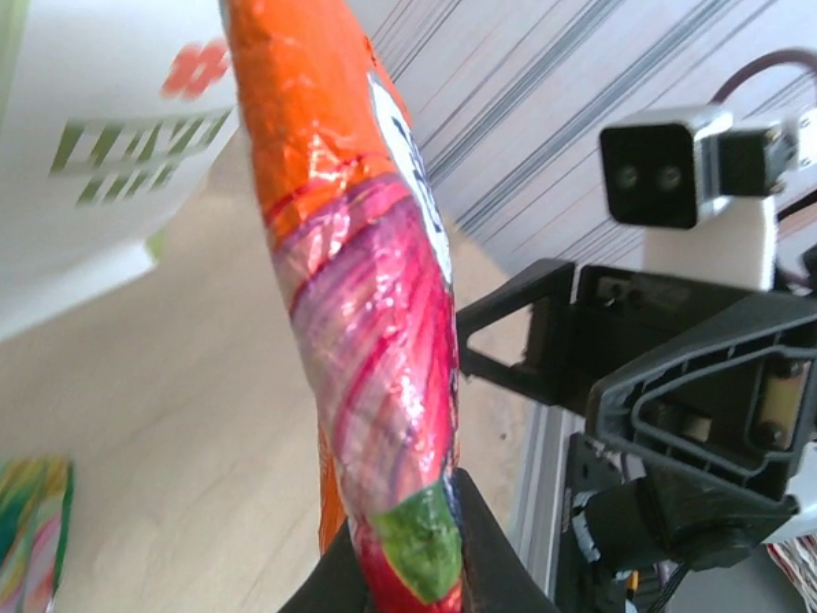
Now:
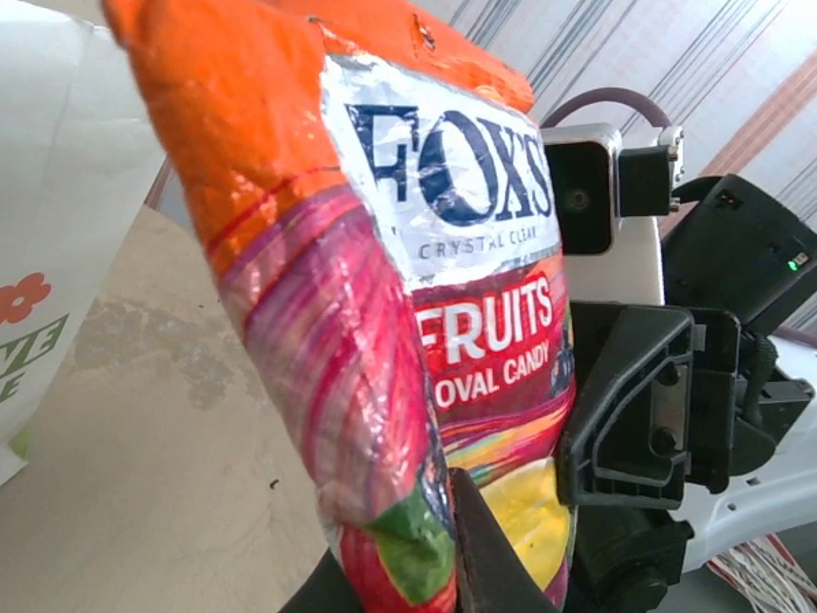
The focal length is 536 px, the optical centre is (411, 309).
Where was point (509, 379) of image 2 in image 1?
moved
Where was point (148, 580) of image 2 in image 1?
[249, 401]
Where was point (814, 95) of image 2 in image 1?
out of view
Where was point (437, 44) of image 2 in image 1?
out of view
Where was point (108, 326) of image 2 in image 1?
[239, 162]
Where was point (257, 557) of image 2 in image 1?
hidden
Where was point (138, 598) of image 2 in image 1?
[239, 414]
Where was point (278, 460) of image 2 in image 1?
hidden
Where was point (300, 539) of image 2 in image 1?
hidden
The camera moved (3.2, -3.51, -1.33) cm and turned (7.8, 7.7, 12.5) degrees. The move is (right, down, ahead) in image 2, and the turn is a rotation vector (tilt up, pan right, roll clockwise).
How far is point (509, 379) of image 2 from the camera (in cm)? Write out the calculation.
In image 1: it moved, so can't triangulate
Depth ≈ 11.1 cm
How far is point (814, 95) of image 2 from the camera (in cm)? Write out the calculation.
In image 1: out of view, so can't triangulate
Depth ≈ 55.2 cm
